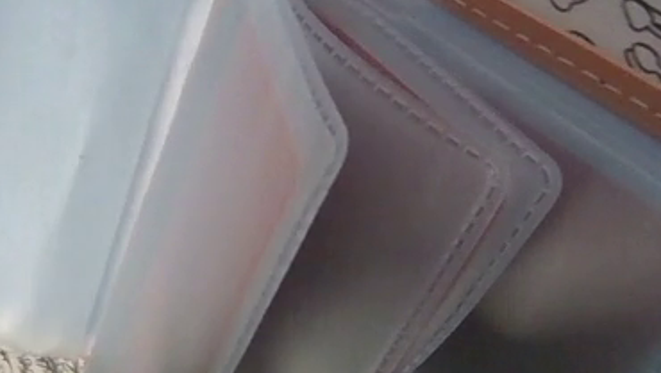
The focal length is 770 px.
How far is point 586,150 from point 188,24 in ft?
0.200

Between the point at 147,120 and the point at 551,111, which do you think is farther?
the point at 147,120

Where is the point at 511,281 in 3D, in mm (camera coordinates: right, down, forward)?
(23, 12, 101)

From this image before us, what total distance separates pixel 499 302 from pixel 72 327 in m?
0.078

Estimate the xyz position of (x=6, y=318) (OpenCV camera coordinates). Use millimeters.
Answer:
(-59, 24, 135)

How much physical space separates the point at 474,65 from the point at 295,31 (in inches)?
0.94

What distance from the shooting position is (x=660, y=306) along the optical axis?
9.3 cm

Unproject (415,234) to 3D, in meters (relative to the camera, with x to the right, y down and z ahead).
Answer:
(0.010, 0.006, 0.095)

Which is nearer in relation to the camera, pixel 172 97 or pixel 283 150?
pixel 283 150

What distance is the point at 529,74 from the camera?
97 mm

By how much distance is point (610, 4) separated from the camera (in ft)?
0.298

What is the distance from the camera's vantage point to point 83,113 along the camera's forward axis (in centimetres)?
11.9

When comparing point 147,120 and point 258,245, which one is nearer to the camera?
point 258,245

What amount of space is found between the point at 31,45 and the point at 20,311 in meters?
0.051

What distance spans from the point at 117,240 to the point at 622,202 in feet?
0.267

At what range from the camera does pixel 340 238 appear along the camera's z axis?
0.322ft

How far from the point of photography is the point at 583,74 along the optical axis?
9.3cm

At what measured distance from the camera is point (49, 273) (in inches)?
5.19

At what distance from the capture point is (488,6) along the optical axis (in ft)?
0.320

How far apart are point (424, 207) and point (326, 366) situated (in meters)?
0.024

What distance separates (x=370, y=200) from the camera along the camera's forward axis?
0.318 feet
